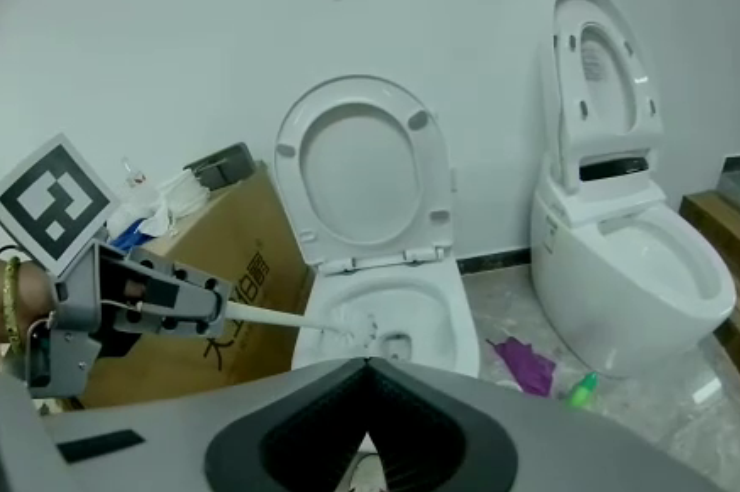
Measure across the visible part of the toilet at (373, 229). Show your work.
Actual size ≈ 34.9 cm
Edges: (297, 238), (450, 222)
Apparent size = sqrt((450 - 297)^2 + (238 - 222)^2) = 154 px
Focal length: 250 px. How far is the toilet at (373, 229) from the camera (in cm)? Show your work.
Depth = focal length * actual size / apparent size = 250 * 34.9 / 154 = 56.7 cm
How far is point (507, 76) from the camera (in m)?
0.631
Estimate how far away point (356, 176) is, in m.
0.525
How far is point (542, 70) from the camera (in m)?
0.519
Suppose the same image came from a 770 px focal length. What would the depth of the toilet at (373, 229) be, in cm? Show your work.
Depth = focal length * actual size / apparent size = 770 * 34.9 / 154 = 174.5 cm
